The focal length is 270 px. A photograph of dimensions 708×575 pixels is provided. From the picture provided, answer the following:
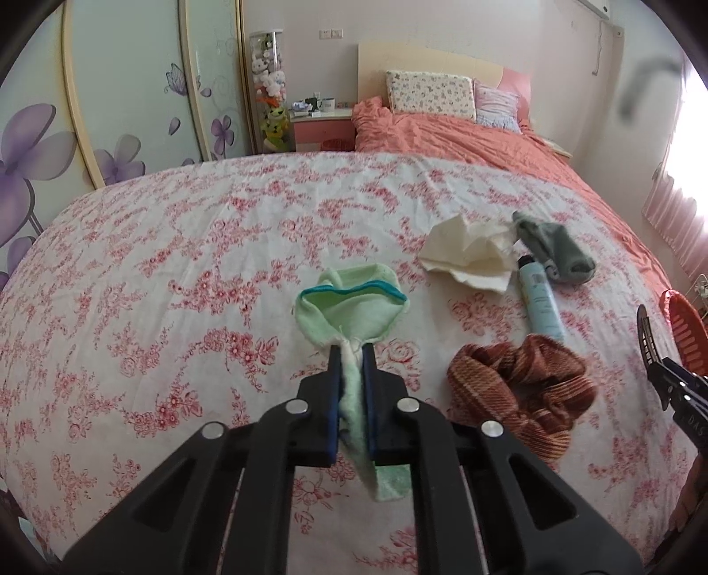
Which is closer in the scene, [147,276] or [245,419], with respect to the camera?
[245,419]

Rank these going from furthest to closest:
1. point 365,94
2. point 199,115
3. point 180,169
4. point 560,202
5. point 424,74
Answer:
point 365,94, point 424,74, point 199,115, point 180,169, point 560,202

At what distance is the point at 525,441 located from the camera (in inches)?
4.00

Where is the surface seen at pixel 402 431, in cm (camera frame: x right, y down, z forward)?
(1.4, 4.0, 6.9)

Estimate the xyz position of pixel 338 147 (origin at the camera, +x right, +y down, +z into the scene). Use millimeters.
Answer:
(-90, -939, 1620)

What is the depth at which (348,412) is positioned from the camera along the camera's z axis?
0.095 meters

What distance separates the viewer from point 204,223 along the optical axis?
0.837ft

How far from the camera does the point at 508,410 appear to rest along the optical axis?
0.108 meters

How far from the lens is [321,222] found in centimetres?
25.1

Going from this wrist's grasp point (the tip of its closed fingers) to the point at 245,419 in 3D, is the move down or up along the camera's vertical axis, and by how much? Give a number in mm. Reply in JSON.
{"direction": "down", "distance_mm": 37}

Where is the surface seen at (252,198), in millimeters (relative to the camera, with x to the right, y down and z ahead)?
(-115, -105, 286)

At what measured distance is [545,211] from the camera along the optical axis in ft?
0.957

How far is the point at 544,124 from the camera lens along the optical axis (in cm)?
175.2

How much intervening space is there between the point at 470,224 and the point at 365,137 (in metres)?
1.255

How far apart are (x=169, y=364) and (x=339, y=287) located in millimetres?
127

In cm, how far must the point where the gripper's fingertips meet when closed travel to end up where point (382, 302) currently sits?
3.4

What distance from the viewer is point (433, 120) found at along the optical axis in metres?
1.464

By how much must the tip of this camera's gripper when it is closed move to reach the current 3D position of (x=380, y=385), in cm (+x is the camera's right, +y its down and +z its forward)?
(1.0, -0.2, -4.2)

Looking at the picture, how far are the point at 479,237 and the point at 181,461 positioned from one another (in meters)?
0.204

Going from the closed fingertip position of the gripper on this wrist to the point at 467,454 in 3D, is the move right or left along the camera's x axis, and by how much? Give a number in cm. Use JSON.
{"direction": "right", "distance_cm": 3.2}

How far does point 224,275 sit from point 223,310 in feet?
0.121

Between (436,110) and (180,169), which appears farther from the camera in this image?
(436,110)

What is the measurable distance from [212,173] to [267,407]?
36.0 cm

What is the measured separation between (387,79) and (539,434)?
2.071m

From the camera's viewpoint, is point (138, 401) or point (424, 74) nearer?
point (138, 401)

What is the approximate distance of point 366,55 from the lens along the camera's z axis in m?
1.413

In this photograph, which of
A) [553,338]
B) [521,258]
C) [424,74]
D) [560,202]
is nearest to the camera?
[553,338]
